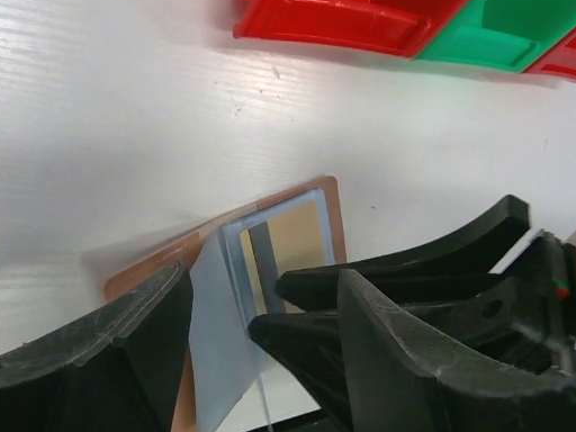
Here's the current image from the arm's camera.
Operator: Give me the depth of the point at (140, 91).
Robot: 224 millimetres, roughly.
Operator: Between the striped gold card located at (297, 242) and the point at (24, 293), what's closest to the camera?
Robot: It looks like the point at (24, 293) is nearer.
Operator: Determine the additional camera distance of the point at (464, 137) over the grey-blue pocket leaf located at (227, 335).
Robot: The point at (464, 137) is farther by 117 millimetres.
